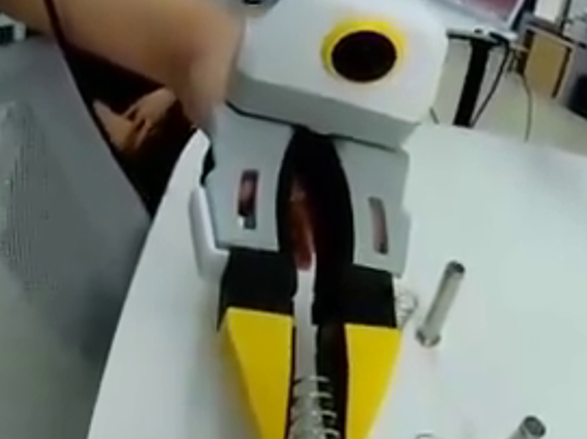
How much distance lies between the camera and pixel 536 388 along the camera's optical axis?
9.57 inches

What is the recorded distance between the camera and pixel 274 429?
0.13 metres

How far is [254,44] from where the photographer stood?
141 millimetres

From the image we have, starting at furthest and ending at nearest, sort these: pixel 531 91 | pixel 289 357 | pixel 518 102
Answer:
pixel 531 91 > pixel 518 102 > pixel 289 357

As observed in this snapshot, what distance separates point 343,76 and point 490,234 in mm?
298

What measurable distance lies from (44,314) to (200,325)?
94mm

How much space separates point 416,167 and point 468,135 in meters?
0.18

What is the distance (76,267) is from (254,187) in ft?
0.56

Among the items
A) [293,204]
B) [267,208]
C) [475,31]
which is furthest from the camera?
[475,31]

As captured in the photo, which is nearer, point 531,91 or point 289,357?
point 289,357

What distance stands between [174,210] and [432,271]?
212 mm

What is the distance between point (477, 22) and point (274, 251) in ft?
2.06

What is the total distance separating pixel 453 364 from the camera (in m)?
0.26

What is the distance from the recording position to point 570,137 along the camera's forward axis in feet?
11.49

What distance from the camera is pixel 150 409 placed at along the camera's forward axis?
0.21 metres

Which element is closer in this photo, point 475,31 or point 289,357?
point 289,357

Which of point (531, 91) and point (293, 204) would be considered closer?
point (293, 204)

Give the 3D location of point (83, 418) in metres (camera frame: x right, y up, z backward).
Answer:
(-0.120, -0.106, -0.221)

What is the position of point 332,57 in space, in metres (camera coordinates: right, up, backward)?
(0.012, 0.053, -0.142)

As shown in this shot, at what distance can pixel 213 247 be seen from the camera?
14.9 centimetres

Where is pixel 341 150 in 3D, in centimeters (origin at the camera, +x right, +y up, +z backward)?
(1.8, 2.7, -17.8)

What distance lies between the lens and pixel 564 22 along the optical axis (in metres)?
4.47

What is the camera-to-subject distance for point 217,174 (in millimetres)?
159
